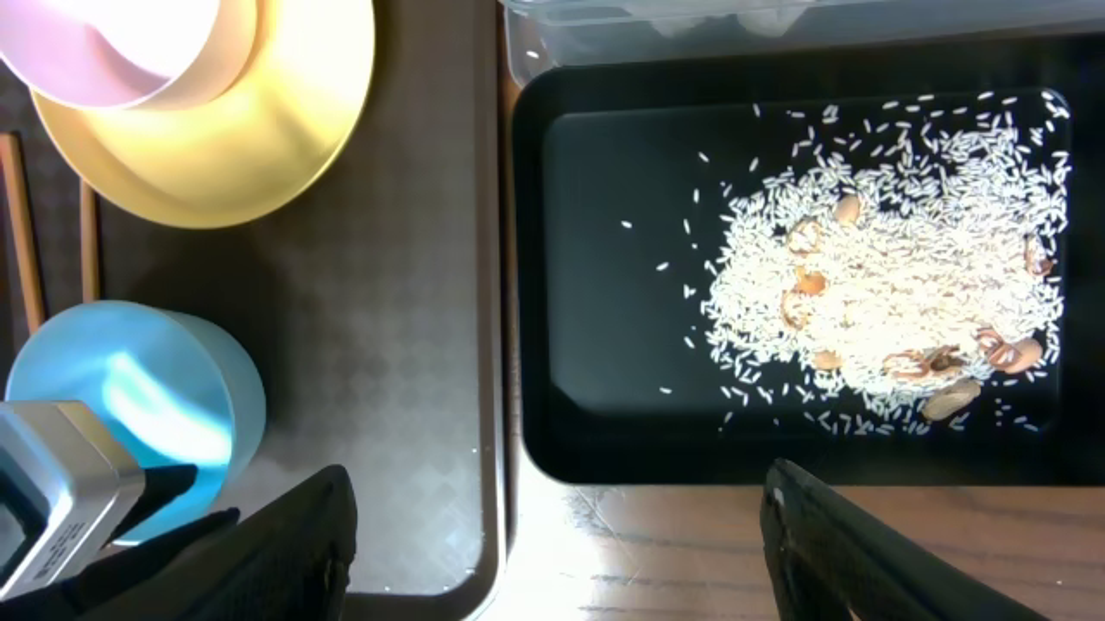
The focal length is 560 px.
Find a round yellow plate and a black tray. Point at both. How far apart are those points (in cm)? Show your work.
Round yellow plate: at (201, 166), depth ~ 29.8 cm
Black tray: at (615, 123), depth ~ 28.0 cm
Difference in the image plane ~ 22.0 cm
Depth difference = 29.8 - 28.0 = 1.8 cm
Distance = sqrt(difference in the image plane**2 + depth difference**2) = sqrt(22.0**2 + 1.8**2) = 22.1 cm
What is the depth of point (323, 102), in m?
0.288
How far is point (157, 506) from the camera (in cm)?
25.2
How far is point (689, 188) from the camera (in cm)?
27.9
